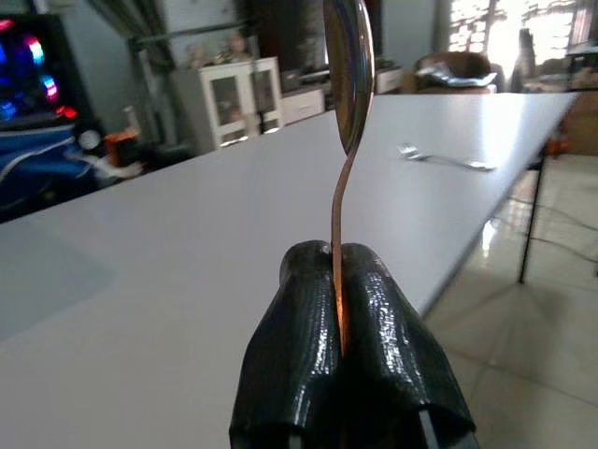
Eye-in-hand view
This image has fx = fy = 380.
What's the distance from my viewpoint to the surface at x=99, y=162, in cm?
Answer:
It's about 83.6 cm away.
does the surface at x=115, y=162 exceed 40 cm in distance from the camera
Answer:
Yep.
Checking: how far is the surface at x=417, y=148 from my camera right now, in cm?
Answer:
Looks like 74.8 cm.
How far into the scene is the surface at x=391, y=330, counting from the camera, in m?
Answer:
Looks like 0.062 m.
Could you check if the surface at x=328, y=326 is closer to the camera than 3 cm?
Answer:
Nope.
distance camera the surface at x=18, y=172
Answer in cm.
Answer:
It's roughly 70.7 cm from the lens.
